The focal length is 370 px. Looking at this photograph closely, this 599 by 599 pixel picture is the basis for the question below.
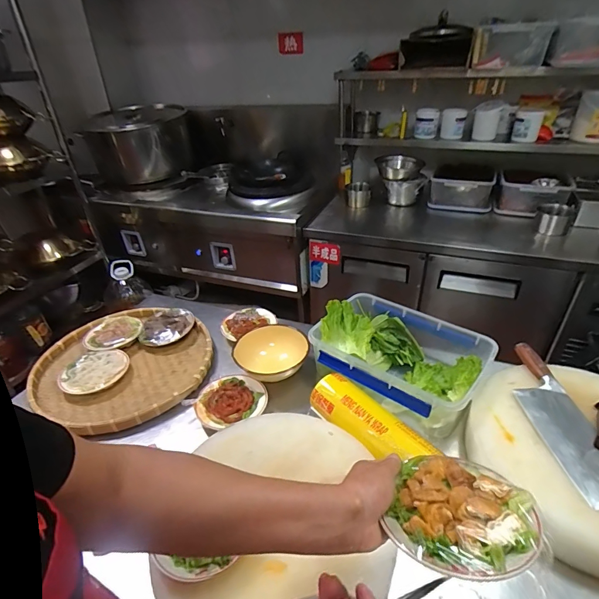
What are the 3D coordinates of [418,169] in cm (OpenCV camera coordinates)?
(48.8, -53.4, 152.6)

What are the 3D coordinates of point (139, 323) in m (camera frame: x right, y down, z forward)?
(-0.394, 0.058, 0.918)

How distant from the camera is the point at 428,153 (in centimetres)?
156.6

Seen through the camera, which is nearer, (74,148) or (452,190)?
(74,148)

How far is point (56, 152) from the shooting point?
1111 mm

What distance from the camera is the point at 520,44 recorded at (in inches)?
46.66

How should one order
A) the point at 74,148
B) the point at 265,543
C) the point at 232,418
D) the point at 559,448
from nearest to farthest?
the point at 265,543
the point at 559,448
the point at 232,418
the point at 74,148

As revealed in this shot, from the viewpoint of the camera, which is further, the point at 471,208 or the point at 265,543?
the point at 471,208

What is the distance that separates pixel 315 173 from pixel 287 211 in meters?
0.332

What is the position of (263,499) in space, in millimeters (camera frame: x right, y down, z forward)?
(-33, 183, 342)

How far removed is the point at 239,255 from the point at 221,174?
0.351 m

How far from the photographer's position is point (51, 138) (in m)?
1.088

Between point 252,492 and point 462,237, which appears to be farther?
point 462,237

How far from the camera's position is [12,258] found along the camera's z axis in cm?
124.5

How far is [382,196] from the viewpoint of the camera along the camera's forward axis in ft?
5.240

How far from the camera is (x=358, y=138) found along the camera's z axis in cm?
157.4

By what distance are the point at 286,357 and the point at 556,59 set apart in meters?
1.315

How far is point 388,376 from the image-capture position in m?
0.715

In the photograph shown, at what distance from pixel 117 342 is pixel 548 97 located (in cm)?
170.5

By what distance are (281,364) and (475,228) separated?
1.118 meters

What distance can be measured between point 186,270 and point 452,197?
3.806ft

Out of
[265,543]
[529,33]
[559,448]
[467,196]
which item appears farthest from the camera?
[467,196]

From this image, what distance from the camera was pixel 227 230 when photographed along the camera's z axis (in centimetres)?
147.5
